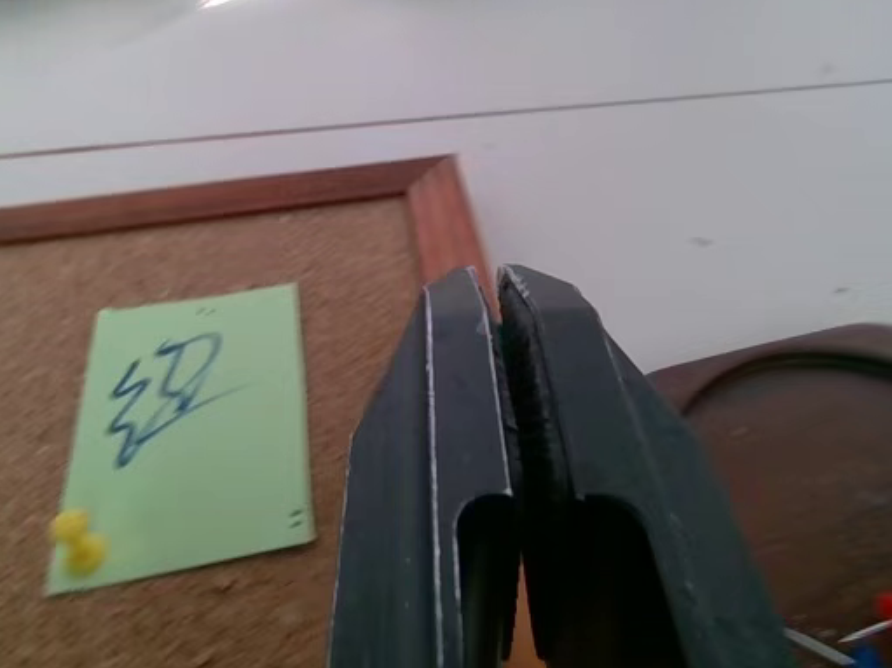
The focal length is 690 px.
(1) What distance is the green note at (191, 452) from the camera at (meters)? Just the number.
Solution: 0.157
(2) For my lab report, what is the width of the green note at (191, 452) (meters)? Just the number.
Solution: 0.054
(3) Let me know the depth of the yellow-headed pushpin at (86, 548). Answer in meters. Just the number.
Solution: 0.138
